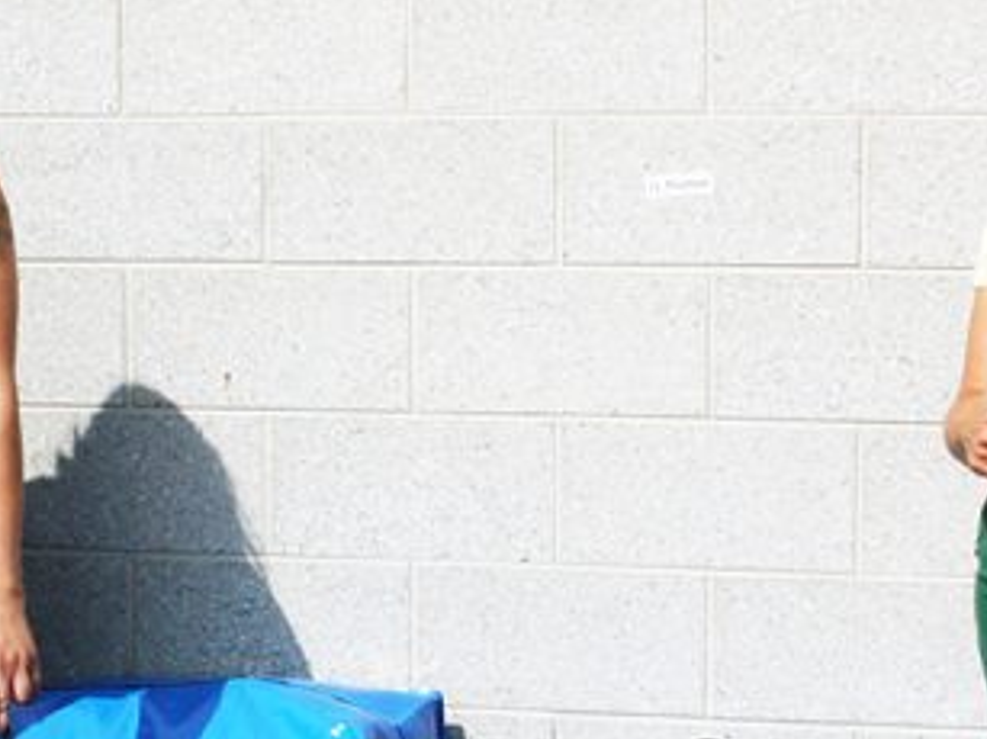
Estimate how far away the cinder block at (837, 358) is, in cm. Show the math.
Edge pixels: (708, 348), (960, 348)
Physical span: about 34.7 cm
Span in pixels = 960 - 708 = 252 px
Focal length: about 2650 px
Depth = focal length * physical span / span in pixels = 2650 * 34.7 / 252 = 364.9 cm
